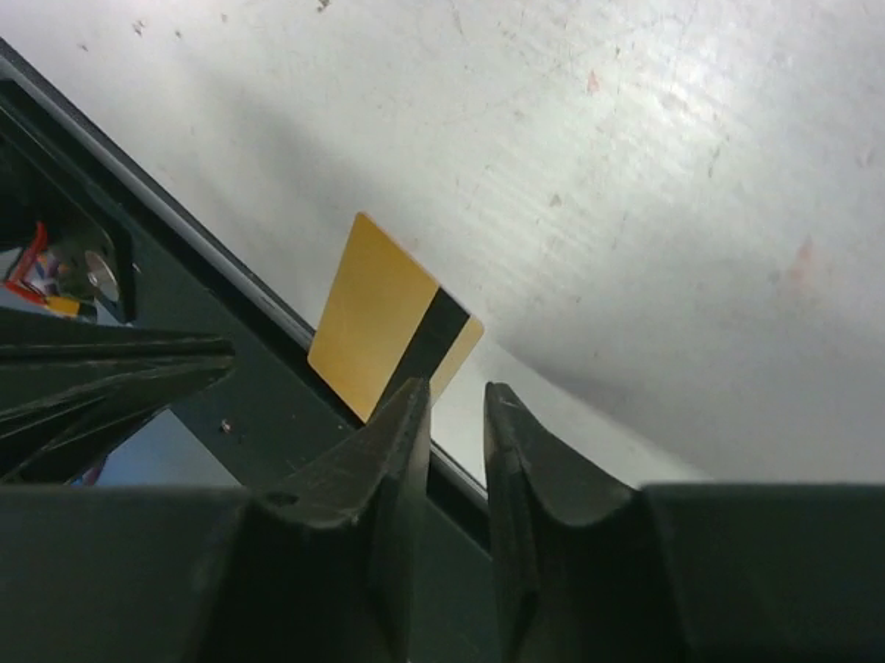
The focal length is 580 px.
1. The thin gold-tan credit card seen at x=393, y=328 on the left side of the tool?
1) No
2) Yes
2
